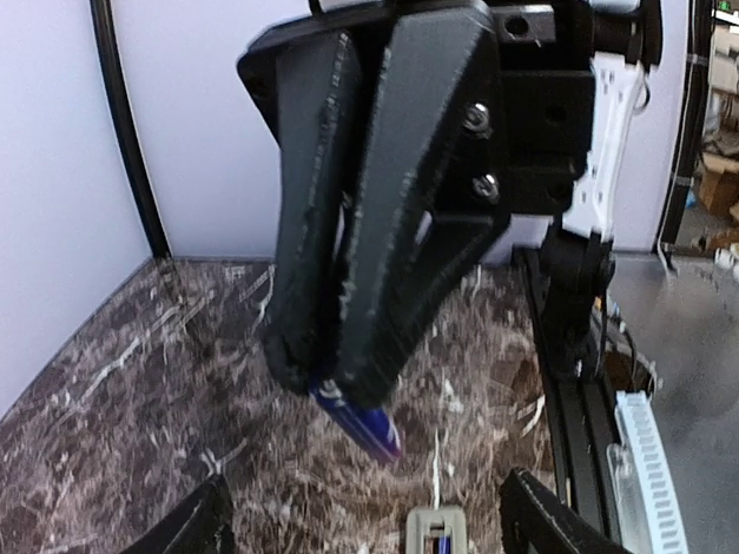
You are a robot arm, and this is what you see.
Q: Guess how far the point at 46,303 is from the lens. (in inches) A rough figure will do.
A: Approximately 21 inches
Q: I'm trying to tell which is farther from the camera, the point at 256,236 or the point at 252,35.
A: The point at 256,236
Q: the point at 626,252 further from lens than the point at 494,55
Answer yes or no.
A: Yes
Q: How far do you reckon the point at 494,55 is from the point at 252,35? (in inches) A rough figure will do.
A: Approximately 25 inches
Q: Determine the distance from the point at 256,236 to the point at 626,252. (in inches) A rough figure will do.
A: Approximately 28 inches
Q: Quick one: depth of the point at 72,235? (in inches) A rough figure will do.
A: Approximately 23 inches
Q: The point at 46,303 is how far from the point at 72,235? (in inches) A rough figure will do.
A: Approximately 5 inches
